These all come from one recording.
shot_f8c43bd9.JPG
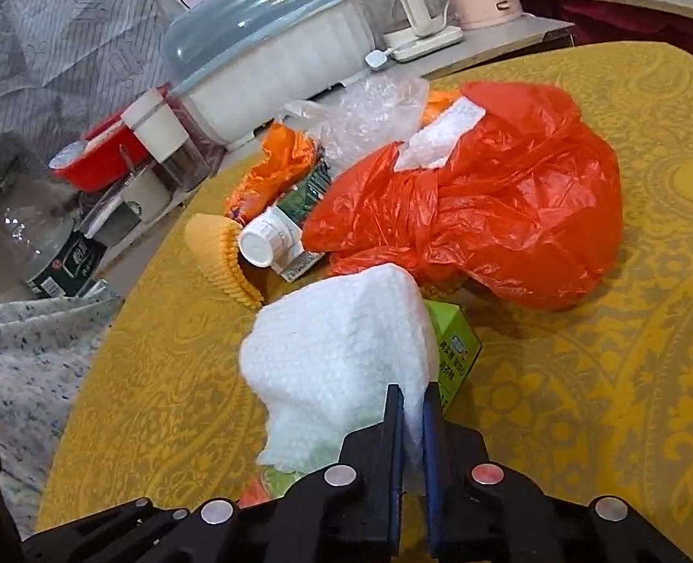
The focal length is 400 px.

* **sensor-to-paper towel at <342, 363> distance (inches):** 5.2
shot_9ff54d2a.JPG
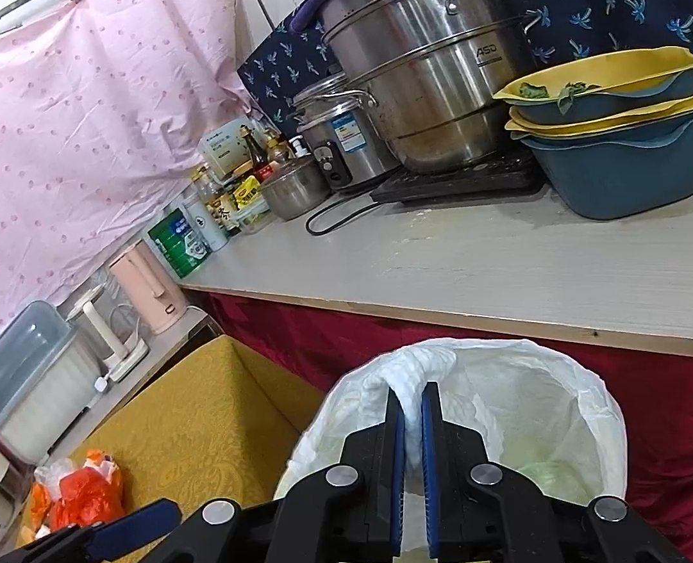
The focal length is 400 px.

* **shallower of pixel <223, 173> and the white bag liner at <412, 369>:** white bag liner at <412, 369>
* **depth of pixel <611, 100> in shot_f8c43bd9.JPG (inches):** 9.4
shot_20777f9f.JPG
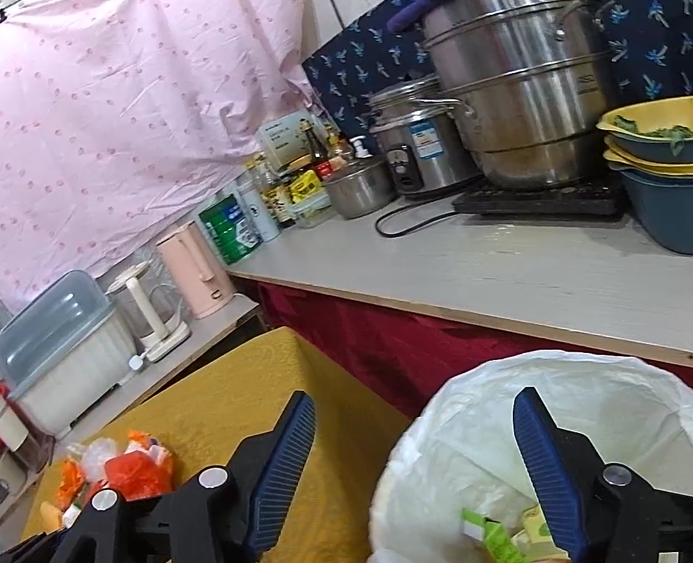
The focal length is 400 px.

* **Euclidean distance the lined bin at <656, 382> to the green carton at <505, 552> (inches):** 8.2
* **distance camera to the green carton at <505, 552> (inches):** 11.2
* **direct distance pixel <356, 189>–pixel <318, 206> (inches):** 6.3
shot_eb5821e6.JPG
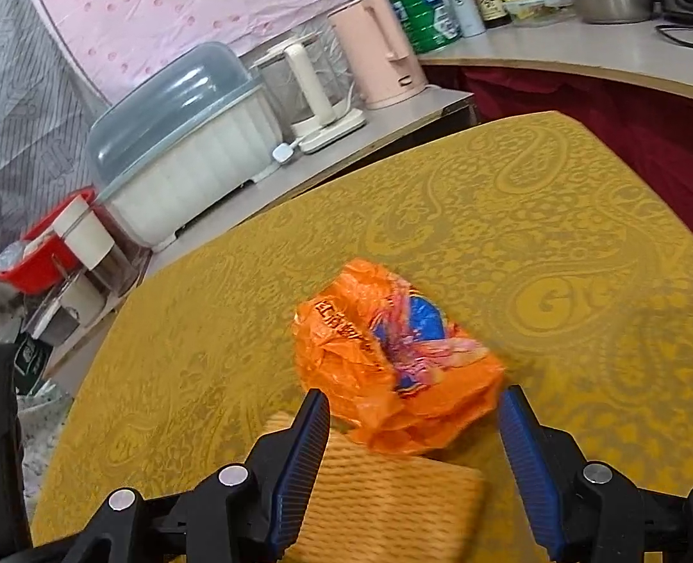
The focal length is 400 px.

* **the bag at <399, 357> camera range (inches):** 8.0
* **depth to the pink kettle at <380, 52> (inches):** 27.7
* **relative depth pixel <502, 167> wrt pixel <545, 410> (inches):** 6.8
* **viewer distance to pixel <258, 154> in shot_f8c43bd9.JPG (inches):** 22.2
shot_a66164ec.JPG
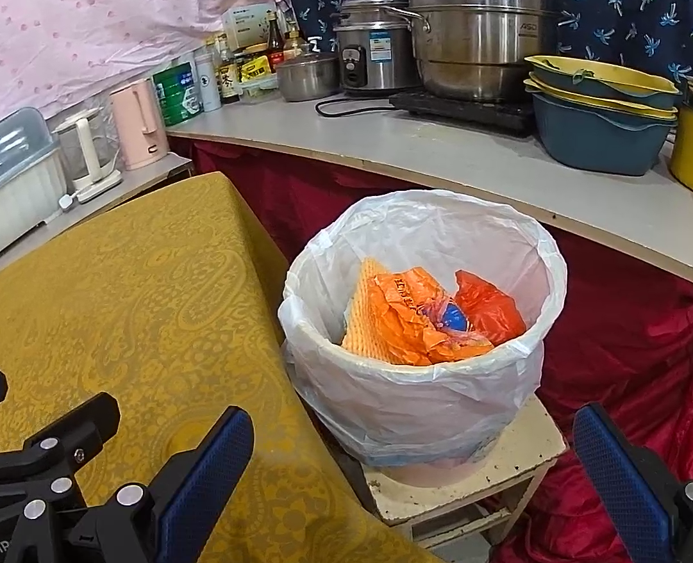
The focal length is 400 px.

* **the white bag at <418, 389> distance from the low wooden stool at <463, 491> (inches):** 10.2
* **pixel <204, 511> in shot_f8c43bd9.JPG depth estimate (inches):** 2.7
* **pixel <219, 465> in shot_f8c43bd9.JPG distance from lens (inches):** 7.8
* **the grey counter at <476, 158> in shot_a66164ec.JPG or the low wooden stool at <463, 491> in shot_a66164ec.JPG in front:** low wooden stool
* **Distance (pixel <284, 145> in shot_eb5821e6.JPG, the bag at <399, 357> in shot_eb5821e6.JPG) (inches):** 24.8
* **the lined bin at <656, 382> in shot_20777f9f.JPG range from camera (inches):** 8.7
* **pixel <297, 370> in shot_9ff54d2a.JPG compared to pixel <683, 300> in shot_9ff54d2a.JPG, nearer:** pixel <683, 300> in shot_9ff54d2a.JPG
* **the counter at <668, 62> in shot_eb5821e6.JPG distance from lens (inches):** 11.6
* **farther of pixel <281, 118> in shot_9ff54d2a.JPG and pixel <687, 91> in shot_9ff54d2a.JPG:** pixel <281, 118> in shot_9ff54d2a.JPG
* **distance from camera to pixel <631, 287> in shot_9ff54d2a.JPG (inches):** 9.6
